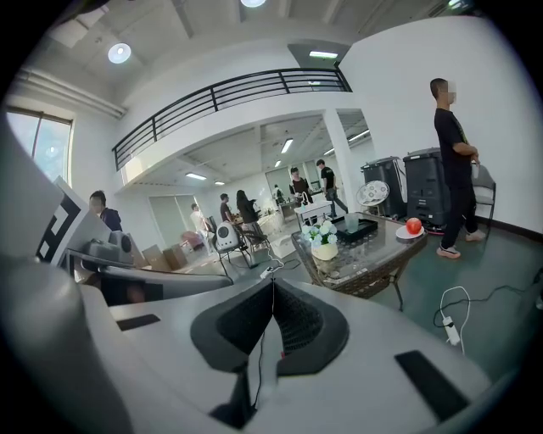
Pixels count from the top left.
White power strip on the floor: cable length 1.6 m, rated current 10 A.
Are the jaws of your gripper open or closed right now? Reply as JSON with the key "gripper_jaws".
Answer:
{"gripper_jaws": "open"}
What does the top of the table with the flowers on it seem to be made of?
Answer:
The tabletop seems to be made of glass.
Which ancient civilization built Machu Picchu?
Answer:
Machu Picchu was built by the Inca civilization in the 15th century.
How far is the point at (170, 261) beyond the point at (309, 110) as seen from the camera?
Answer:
3.7 feet
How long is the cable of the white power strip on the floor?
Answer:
1.6 m
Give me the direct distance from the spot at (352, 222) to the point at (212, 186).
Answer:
19.1 feet
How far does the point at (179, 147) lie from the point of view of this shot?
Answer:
6.3 feet
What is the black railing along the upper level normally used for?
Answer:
Stopping people from falling
